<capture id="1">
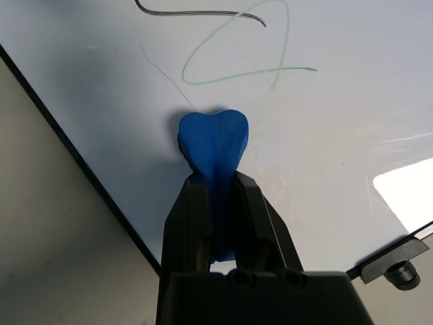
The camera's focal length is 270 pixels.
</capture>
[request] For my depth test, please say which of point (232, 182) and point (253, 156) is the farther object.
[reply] point (253, 156)
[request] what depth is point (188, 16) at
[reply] roughly 15.4 centimetres
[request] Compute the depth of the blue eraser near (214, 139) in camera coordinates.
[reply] roughly 13.7 centimetres
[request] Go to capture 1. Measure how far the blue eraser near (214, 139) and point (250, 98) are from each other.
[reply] roughly 3.9 centimetres
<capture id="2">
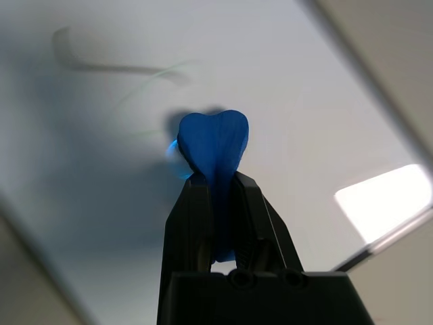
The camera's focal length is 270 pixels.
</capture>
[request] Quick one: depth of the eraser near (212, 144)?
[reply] roughly 13.7 centimetres
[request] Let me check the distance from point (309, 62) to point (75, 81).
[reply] roughly 15.2 centimetres
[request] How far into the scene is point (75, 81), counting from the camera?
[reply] roughly 16.8 centimetres
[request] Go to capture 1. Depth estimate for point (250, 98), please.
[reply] roughly 15.6 centimetres
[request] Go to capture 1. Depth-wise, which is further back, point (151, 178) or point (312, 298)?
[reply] point (151, 178)
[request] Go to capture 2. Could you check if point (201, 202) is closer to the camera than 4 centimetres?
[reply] no
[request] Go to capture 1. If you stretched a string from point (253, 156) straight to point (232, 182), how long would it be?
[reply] roughly 3.9 centimetres
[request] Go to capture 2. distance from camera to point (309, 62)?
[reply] roughly 17.7 centimetres
